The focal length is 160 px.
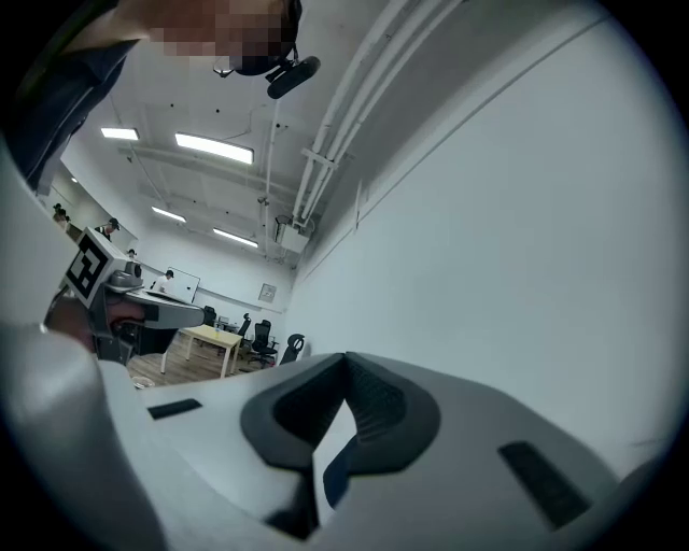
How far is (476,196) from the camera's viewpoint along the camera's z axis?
40.0 centimetres

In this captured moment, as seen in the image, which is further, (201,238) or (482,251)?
(201,238)

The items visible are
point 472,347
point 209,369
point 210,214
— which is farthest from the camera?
point 210,214

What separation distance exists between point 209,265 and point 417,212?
5.579 m

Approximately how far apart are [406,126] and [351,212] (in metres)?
0.949

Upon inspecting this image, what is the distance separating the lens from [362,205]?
1391mm

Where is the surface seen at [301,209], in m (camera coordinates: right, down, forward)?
(-0.671, -1.008, 2.468)

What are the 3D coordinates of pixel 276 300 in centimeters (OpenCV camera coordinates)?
(-215.0, 92.7, 488.7)

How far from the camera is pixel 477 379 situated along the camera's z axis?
0.873 feet

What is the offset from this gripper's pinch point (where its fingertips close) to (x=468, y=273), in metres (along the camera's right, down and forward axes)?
(0.353, -0.047, 0.275)

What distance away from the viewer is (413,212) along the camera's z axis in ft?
2.264

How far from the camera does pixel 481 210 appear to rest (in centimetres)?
37.7

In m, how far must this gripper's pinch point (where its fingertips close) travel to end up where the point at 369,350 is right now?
0.659

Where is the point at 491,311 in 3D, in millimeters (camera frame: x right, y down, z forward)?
(348, 94, 296)

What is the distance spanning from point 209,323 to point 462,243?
5460mm

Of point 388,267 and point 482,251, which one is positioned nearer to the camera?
point 482,251

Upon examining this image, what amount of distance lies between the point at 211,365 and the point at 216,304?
2.248m

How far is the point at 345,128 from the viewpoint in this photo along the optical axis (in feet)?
3.453

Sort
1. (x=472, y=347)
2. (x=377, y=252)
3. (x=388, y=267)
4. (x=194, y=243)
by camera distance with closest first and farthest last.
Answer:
(x=472, y=347) < (x=388, y=267) < (x=377, y=252) < (x=194, y=243)

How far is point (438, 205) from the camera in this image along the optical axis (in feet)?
1.819

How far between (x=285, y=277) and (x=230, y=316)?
211.7 cm

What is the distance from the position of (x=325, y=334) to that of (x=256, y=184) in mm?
2989

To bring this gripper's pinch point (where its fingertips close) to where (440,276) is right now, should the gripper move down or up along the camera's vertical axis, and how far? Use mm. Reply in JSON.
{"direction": "up", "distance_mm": 39}

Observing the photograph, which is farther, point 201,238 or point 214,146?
point 201,238

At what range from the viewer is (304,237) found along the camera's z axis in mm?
3022

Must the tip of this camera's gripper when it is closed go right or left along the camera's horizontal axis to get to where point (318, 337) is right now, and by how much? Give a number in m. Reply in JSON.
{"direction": "left", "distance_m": 0.220}

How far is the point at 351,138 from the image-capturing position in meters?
1.125
